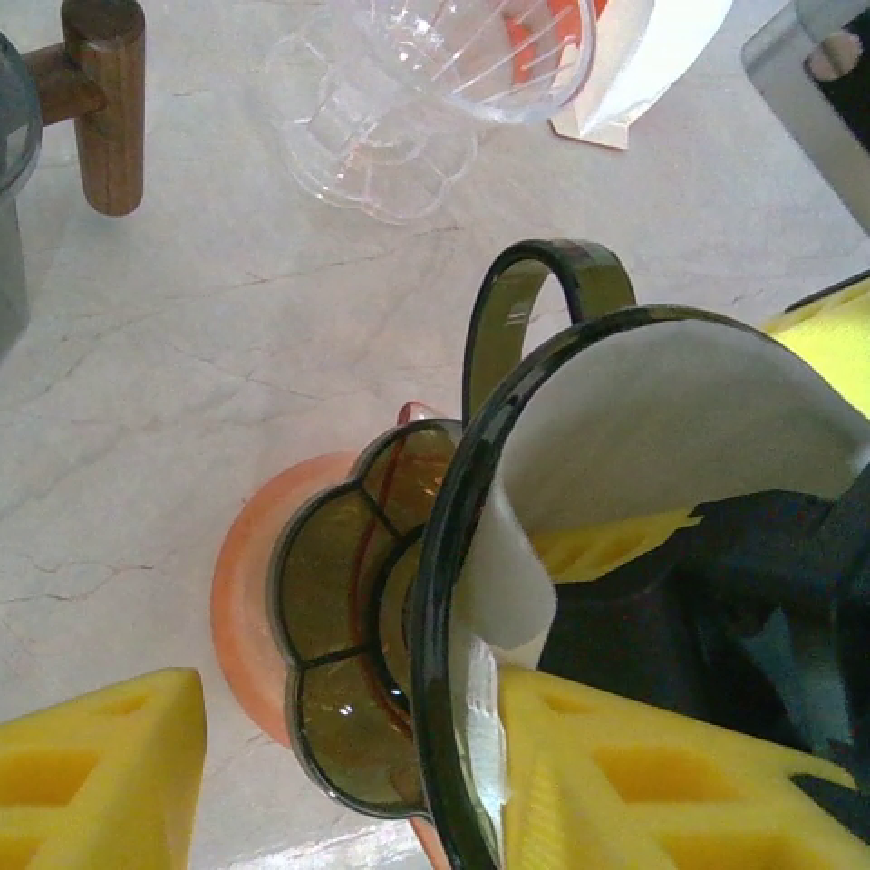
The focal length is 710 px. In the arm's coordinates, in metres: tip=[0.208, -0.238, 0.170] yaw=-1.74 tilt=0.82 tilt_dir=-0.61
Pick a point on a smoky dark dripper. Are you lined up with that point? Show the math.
Smoky dark dripper: at (448, 546)
Spot straight below the gripper: (142, 665)
Gap right in the image ≈ 0.010 m
Gap up in the image ≈ 0.020 m
Image right, in the arm's axes = (cos(yaw), sin(yaw)) = (cos(-1.74), sin(-1.74)) = (-0.168, -0.986)
Image up, in the arm's axes = (-sin(yaw), cos(yaw)) = (0.986, -0.168)
Move = gap right × image right + gap up × image up = 0.010 × (-0.168, -0.986) + 0.020 × (0.986, -0.168) = (0.018, -0.013) m
Goal = tip + move = (0.208, -0.238) + (0.018, -0.013) = (0.226, -0.251) m
Length of the move = √(0.018² + (-0.013)²) = 0.022 m
Lined up (within 0.02 m)? 0.022 ≥ 0.02, so no
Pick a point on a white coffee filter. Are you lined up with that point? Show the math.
White coffee filter: at (657, 419)
Spot straight below the gripper: (142, 665)
Gap right in the image ≈ 0.053 m
Gap up in the image ≈ 0.042 m
Image right, in the arm's axes = (cos(yaw), sin(yaw)) = (cos(-1.74), sin(-1.74)) = (-0.168, -0.986)
Image up, in the arm's axes = (-sin(yaw), cos(yaw)) = (0.986, -0.168)
Move = gap right × image right + gap up × image up = 0.053 × (-0.168, -0.986) + 0.042 × (0.986, -0.168) = (0.033, -0.059) m
Goal = tip + move = (0.208, -0.238) + (0.033, -0.059) = (0.241, -0.297) m
Length of the move = √(0.033² + (-0.059)²) = 0.068 m
Lined up (within 0.02 m)? 0.068 ≥ 0.02, so no
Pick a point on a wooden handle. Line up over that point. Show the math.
Wooden handle: at (104, 91)
Spot straight below the gripper: (142, 665)
Gap right in the image ≈ -0.033 m
Gap up in the image ≈ 0.144 m
Image right, in the arm's axes = (cos(yaw), sin(yaw)) = (cos(-1.74), sin(-1.74)) = (-0.168, -0.986)
Image up, in the arm's axes = (-sin(yaw), cos(yaw)) = (0.986, -0.168)
Move = gap right × image right + gap up × image up = -0.033 × (-0.168, -0.986) + 0.144 × (0.986, -0.168) = (0.148, 0.008) m
Goal = tip + move = (0.208, -0.238) + (0.148, 0.008) = (0.356, -0.230) m
Length of the move = √(0.148² + 0.008²) = 0.148 m
Lined up to begin with (within 0.02 m)? 0.148 ≥ 0.02, so no
